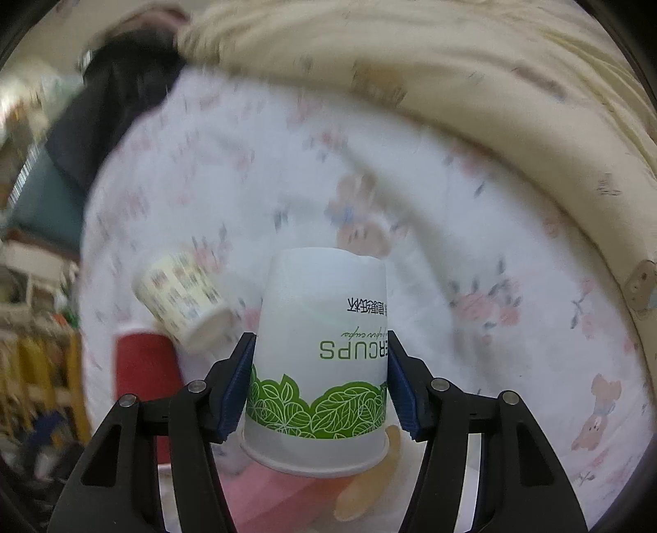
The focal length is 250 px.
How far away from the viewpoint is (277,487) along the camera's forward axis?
0.108 m

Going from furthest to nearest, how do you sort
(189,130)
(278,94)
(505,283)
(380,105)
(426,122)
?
(189,130) → (278,94) → (380,105) → (426,122) → (505,283)

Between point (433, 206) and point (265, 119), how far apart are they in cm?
22.2

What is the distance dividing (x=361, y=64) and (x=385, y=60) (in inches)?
0.98

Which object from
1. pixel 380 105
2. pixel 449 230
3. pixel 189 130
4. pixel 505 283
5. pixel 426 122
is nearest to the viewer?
pixel 505 283

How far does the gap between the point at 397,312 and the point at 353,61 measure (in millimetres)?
225

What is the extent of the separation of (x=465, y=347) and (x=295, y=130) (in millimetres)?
256

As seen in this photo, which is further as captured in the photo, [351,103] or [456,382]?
[351,103]

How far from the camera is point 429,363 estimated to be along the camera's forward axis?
0.504ft

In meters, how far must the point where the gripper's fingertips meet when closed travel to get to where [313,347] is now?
0.048

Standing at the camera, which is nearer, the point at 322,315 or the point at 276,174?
the point at 322,315

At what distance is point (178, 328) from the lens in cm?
16.7

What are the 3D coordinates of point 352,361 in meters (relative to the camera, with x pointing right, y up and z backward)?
(0.012, -0.030, -0.082)

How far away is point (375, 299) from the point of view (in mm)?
95

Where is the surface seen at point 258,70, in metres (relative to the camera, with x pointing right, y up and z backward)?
(-0.089, 0.301, -0.278)

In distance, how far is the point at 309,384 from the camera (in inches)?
3.08

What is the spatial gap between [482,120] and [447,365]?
0.178 metres

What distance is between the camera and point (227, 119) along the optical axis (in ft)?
0.928

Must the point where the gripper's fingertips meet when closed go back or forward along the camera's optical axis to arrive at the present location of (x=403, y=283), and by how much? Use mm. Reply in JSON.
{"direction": "forward", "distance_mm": 43}

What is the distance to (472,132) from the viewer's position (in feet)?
0.477

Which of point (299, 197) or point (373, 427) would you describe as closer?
point (373, 427)

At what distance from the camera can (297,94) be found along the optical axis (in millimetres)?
254

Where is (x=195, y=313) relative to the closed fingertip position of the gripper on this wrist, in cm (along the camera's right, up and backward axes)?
(-9.2, 0.7, -4.0)

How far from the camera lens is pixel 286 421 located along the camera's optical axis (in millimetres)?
75

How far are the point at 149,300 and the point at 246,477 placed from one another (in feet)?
0.504

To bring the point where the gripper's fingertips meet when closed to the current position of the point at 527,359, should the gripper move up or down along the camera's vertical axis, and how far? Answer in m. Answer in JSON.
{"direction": "down", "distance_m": 0.021}

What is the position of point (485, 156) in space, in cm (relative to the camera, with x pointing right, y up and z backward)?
(13.5, 9.4, -15.6)
